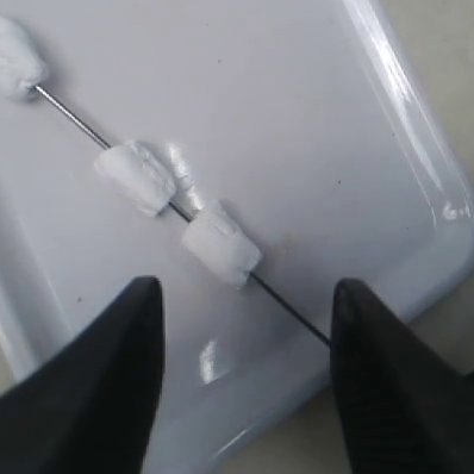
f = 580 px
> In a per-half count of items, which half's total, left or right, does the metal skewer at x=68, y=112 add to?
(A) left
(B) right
A
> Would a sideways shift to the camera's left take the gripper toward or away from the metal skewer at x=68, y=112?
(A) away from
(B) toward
B
